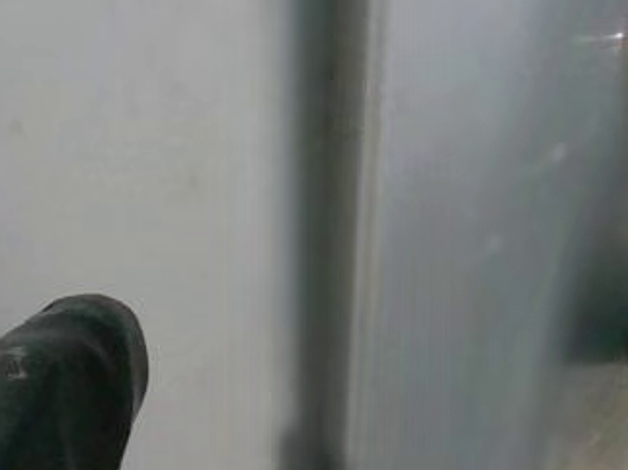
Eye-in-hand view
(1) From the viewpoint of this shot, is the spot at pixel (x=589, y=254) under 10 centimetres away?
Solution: Yes
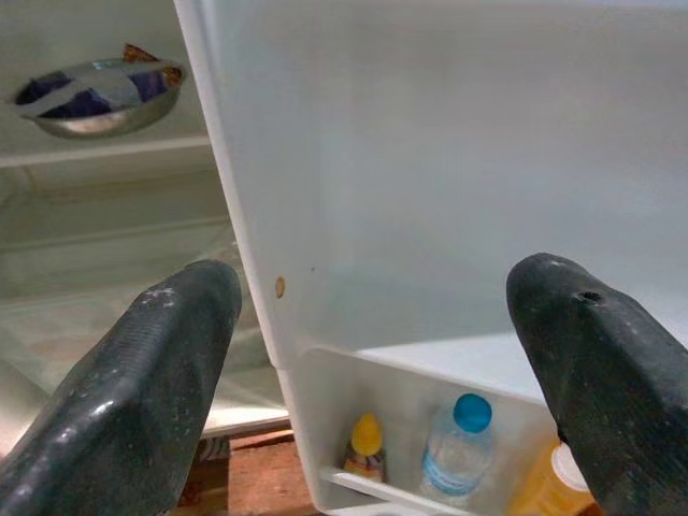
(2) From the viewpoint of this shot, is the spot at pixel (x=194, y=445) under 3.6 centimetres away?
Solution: No
